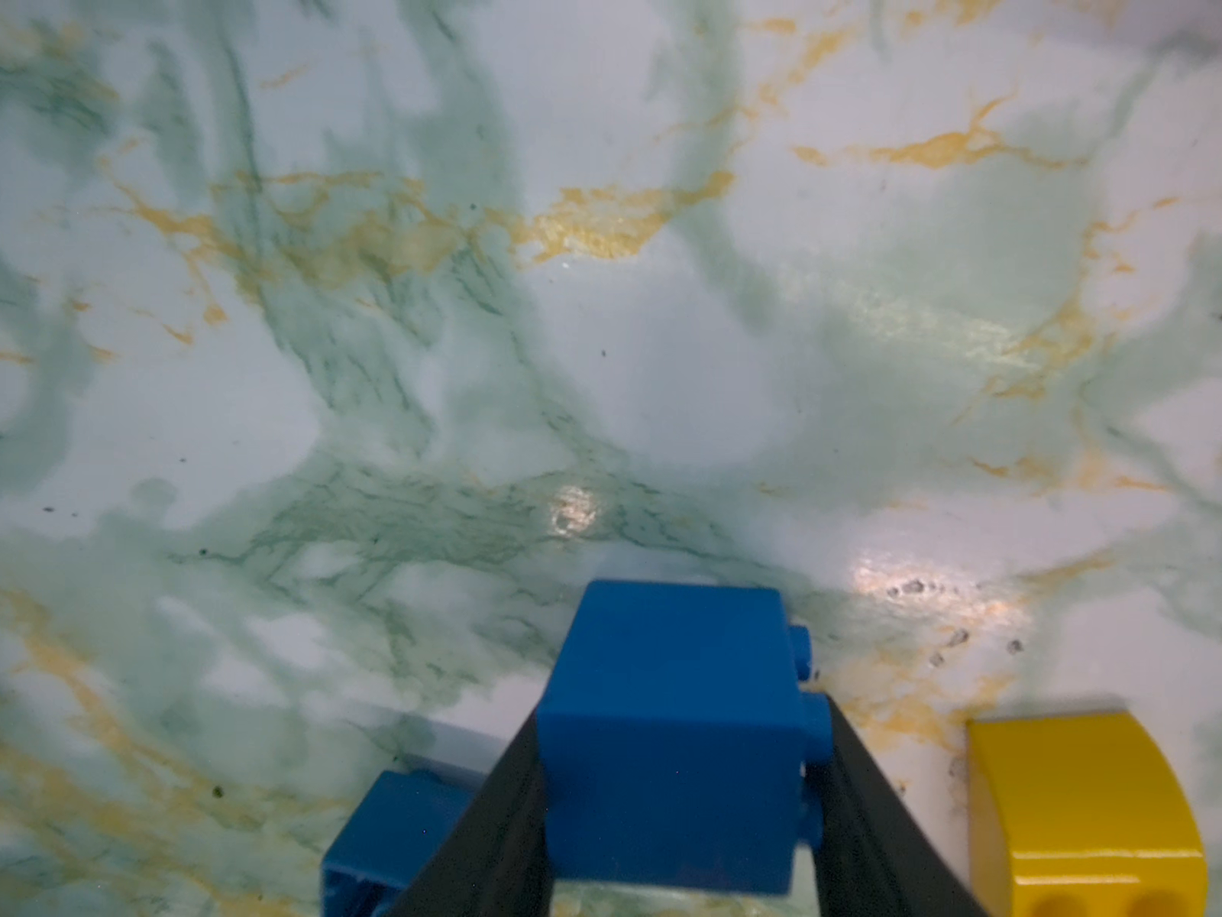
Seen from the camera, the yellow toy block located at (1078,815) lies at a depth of 9.4 cm.
